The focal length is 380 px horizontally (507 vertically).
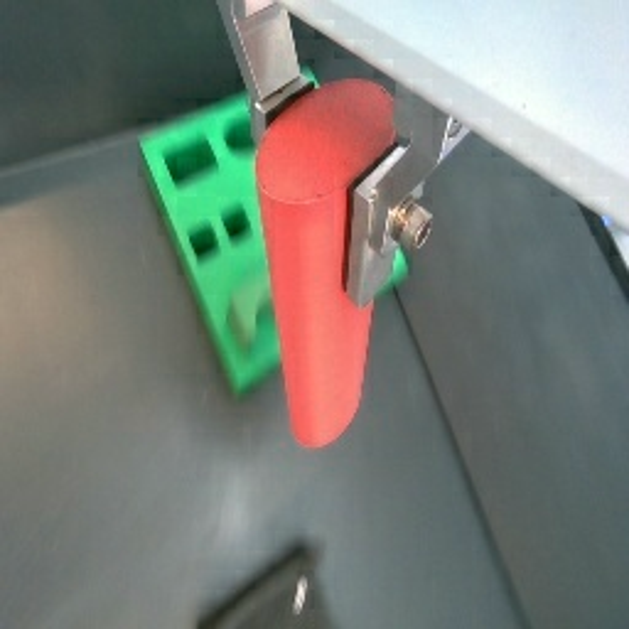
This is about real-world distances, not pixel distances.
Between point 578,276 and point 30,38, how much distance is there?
0.575 meters

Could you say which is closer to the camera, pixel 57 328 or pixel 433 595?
pixel 57 328

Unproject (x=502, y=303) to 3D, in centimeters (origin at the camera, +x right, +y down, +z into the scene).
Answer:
(22.5, -0.9, 44.0)

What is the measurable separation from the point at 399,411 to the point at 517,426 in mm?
132

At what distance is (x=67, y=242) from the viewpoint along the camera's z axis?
41.6cm

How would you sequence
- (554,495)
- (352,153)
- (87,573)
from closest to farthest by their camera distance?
(352,153) → (87,573) → (554,495)

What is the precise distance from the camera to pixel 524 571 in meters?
0.439

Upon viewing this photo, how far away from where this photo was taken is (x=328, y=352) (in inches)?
6.60

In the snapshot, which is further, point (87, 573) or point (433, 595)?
point (433, 595)

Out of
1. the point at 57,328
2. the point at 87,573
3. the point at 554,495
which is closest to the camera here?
the point at 87,573

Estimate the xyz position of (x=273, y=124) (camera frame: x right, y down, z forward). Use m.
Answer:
(-0.012, -0.050, 0.134)

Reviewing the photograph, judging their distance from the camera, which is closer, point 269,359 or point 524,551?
point 269,359

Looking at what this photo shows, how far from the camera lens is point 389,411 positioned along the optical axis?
1.531 ft

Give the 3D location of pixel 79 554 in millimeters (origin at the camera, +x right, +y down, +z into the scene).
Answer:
(-211, 167, 353)

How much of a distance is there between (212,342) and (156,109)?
228mm

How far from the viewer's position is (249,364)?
15.19 inches

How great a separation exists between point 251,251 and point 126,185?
0.554ft

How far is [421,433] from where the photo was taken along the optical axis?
1.544 ft

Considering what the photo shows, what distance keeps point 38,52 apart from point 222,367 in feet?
0.966

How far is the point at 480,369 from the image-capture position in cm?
45.4

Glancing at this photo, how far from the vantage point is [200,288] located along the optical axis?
0.391 m

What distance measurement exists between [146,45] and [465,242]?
0.400m

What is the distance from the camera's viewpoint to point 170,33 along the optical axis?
16.60 inches
